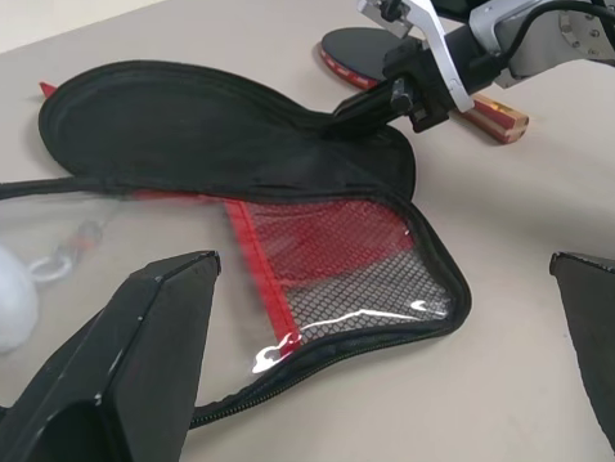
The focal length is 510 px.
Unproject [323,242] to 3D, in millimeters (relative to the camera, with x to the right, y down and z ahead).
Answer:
(11, 7, 321)

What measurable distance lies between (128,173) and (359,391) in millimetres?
207

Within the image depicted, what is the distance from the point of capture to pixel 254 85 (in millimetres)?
461

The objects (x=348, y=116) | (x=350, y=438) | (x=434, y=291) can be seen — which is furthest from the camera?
(x=348, y=116)

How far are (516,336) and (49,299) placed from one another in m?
0.255

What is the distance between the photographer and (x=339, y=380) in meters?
0.256

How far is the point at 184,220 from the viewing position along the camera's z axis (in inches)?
13.12

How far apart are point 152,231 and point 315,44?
14.52 inches

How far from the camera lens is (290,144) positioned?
1.317 feet

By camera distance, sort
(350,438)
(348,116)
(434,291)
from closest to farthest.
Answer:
(350,438) < (434,291) < (348,116)

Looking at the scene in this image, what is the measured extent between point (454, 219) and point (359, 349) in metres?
0.154

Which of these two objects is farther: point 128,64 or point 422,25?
point 128,64

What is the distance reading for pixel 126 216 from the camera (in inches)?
13.03

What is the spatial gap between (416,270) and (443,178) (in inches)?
4.76

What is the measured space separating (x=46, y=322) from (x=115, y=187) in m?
0.102

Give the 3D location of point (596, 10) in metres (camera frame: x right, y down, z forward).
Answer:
(0.169, -0.129, 0.283)

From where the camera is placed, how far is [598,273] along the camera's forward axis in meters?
0.083

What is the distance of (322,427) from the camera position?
23.7 centimetres

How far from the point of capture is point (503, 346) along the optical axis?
0.926 feet

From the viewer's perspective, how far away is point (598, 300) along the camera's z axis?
83 mm

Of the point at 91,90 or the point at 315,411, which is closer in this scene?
the point at 315,411

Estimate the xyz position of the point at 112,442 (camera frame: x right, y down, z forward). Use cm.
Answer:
(-2.3, 2.5, 6.3)

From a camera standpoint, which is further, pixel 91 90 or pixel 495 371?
pixel 91 90
